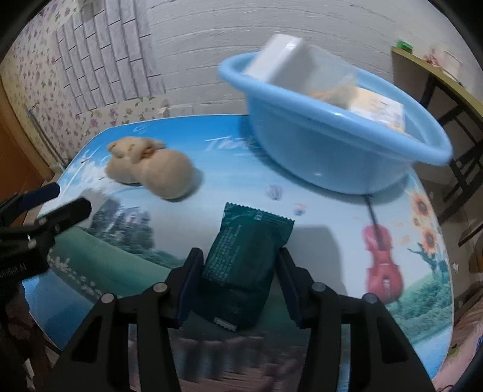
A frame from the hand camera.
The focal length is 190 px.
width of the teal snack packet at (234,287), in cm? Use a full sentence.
Edge to edge, the teal snack packet at (234,287) spans 4.0 centimetres.

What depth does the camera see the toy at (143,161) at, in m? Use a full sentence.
From the lens, the toy at (143,161) is about 0.132 metres away.

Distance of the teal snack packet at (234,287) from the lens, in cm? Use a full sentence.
Measured from the camera, the teal snack packet at (234,287) is 9.0 centimetres away.

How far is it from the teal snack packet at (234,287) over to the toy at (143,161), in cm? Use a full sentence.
The distance separating the teal snack packet at (234,287) and the toy at (143,161) is roughly 11.5 centimetres.

